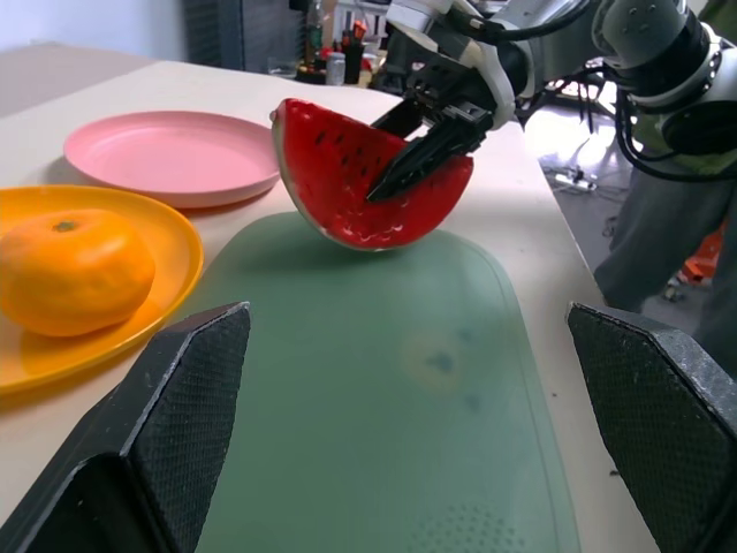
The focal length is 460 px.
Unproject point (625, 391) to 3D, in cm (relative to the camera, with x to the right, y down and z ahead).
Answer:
(4.6, 2.0, 8.0)

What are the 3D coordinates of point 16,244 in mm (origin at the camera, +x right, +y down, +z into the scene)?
(-168, -17, 214)

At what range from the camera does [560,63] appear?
313 millimetres

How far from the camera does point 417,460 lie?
0.207 metres

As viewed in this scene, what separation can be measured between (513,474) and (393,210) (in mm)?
185

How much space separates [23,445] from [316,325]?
0.146 metres

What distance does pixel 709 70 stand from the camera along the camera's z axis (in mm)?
314

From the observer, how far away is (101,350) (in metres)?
0.214

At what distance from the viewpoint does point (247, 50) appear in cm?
112.1

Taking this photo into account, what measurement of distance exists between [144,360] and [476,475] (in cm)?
17.6

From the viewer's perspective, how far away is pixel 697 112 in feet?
1.083

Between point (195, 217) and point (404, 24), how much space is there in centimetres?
21.0

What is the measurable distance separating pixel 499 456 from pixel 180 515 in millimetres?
181

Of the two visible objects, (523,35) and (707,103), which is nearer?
(523,35)

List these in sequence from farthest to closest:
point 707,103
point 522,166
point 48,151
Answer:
point 522,166 > point 48,151 > point 707,103

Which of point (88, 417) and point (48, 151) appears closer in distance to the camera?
point (88, 417)

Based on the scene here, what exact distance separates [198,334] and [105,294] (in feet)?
0.602

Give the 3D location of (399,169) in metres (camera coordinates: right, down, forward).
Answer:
(0.020, -0.072, 0.300)

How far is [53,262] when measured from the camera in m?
0.212

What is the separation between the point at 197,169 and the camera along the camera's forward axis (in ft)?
1.385

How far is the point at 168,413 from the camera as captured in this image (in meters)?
0.063

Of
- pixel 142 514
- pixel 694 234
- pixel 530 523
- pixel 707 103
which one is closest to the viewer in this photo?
pixel 142 514

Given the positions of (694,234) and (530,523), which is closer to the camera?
(530,523)
